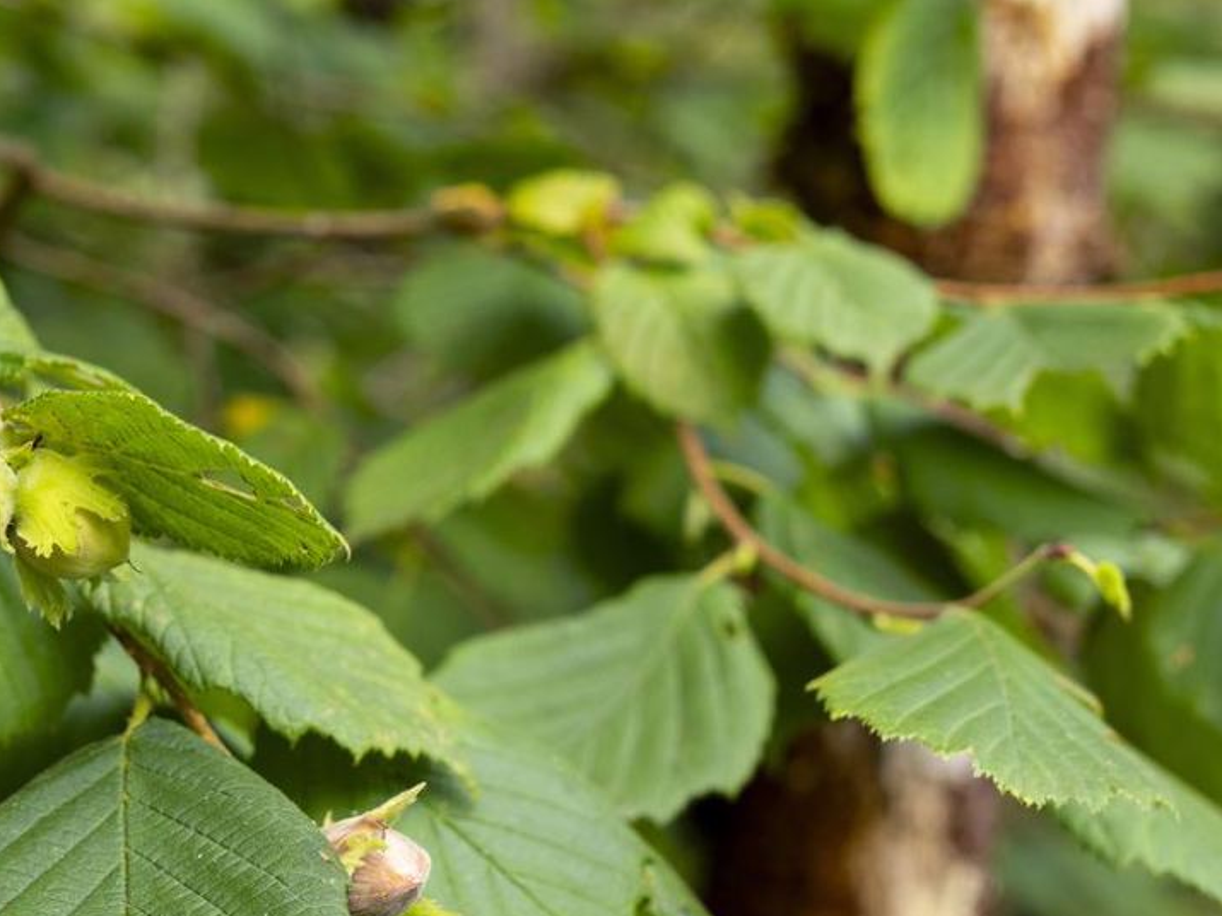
For a two-finger grasp, how wide is the unripe nut at pixel 69,518? [metres] Digits only.
0.020
